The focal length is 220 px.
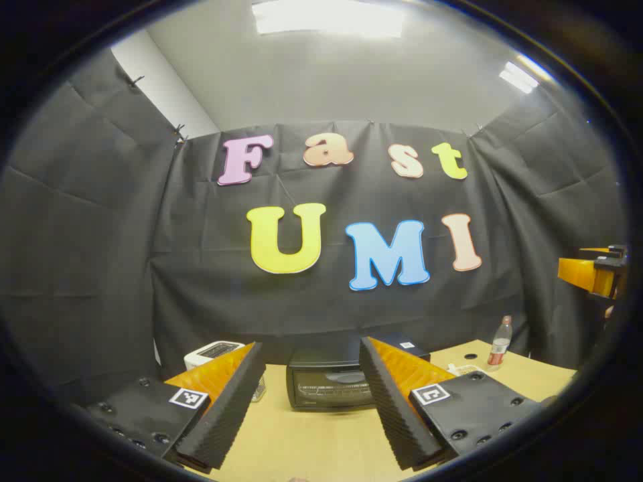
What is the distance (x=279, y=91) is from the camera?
1.70 meters

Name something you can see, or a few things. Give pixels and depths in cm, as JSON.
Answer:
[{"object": "oven", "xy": [333, 387], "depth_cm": 42.3}]

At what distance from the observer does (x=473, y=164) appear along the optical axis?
117.2cm

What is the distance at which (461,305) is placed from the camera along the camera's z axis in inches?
32.76

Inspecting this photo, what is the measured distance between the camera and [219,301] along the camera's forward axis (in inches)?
32.02

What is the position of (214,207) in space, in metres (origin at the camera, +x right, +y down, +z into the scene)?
(-0.533, -0.193, 0.970)

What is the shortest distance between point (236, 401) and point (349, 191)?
41.06 inches

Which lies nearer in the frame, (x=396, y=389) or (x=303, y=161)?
(x=396, y=389)

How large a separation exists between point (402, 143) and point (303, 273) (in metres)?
1.10

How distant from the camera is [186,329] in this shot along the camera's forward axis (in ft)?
2.53

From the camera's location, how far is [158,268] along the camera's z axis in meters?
0.80

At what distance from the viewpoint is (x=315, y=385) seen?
16.95 inches

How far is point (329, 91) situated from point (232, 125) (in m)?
1.24

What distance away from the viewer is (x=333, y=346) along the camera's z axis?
1.907 ft

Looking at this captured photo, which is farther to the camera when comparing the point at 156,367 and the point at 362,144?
the point at 362,144

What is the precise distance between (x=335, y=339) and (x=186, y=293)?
0.69 meters

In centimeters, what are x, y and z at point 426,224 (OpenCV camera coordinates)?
(52.5, -9.4, 98.0)

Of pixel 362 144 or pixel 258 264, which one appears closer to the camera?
pixel 258 264
